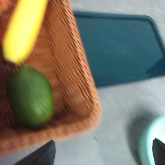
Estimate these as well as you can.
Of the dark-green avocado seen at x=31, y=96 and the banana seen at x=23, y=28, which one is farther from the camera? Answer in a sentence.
In terms of distance to the camera, between the banana seen at x=23, y=28 and the dark-green avocado seen at x=31, y=96 the larger belongs to the banana.
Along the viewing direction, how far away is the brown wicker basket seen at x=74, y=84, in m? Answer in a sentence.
The brown wicker basket seen at x=74, y=84 lies at roughly 0.292 m from the camera.
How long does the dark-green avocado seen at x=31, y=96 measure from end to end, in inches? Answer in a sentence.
The length of the dark-green avocado seen at x=31, y=96 is about 3.4 in.
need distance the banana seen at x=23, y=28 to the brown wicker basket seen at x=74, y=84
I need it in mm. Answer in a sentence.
The real-world distance between the banana seen at x=23, y=28 and the brown wicker basket seen at x=74, y=84 is approximately 106 mm.
